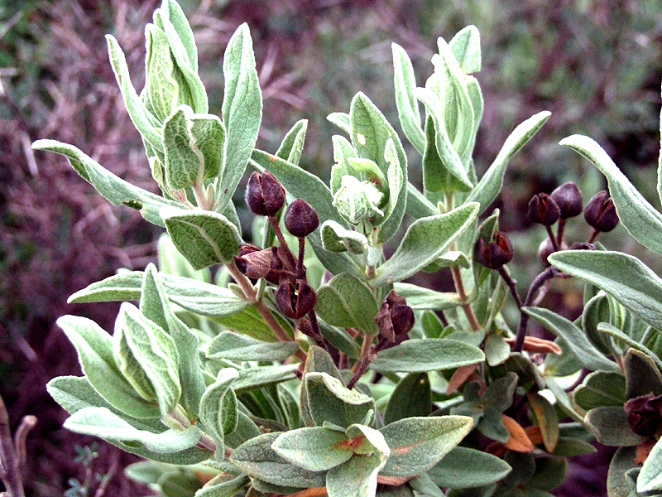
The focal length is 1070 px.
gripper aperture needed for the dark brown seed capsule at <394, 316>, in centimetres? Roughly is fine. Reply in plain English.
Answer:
It measures about 1 cm.
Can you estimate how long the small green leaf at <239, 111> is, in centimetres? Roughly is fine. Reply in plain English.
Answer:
Around 5 cm long.
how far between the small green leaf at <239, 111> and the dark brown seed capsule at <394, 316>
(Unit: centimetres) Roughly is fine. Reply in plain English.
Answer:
approx 6 cm
